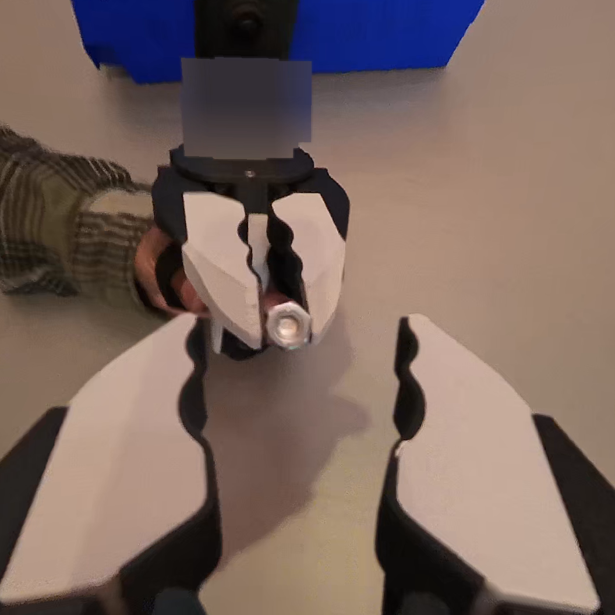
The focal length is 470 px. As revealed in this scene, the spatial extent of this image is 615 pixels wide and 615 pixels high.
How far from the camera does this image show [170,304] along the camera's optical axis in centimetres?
23.1

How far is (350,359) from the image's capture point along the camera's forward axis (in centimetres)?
36.4

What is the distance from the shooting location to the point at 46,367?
358 mm

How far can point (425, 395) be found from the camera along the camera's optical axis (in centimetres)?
9.4

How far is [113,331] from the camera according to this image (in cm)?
36.8

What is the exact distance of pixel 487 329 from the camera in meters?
0.371

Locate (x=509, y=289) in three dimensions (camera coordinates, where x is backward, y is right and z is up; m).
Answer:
(-0.379, 0.160, 0.011)

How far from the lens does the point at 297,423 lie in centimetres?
35.2

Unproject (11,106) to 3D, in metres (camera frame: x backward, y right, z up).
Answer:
(-0.409, -0.248, 0.163)

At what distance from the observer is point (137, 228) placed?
287 millimetres

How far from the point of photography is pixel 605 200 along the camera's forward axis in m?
0.397

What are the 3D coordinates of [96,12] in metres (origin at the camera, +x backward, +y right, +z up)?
(-0.332, -0.141, 0.192)
